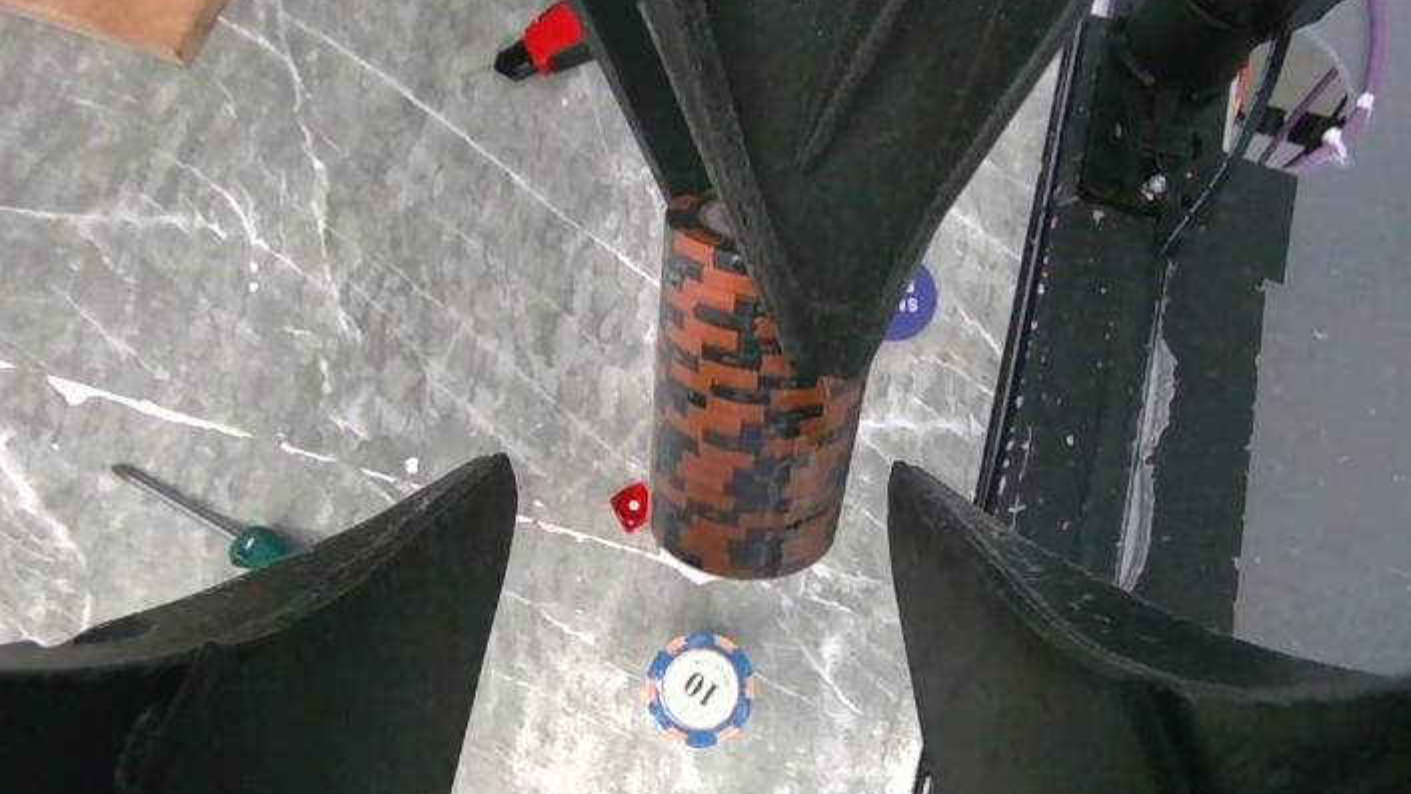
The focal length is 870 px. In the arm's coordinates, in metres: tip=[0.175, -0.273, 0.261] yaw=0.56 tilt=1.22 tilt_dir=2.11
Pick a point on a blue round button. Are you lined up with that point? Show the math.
Blue round button: pixel (920, 315)
Spot straight below the gripper: (697, 485)
Error right in the image ≈ 0.109 m
Error up in the image ≈ 0.137 m
Image right, in the arm's axes = (cos(yaw), sin(yaw)) = (cos(0.56), sin(0.56)) = (0.847, 0.531)
Image up, in the arm's axes = (-sin(yaw), cos(yaw)) = (-0.531, 0.847)
Move = error right × image right + error up × image up = 0.109 × (0.847, 0.531) + 0.137 × (-0.531, 0.847) = (0.020, 0.174) m
Goal = tip + move = (0.175, -0.273) + (0.020, 0.174) = (0.195, -0.099) m
Length of the move = √(0.020² + 0.174²) = 0.175 m
Lined up (within 0.02 m)? 0.175 ≥ 0.02, so no
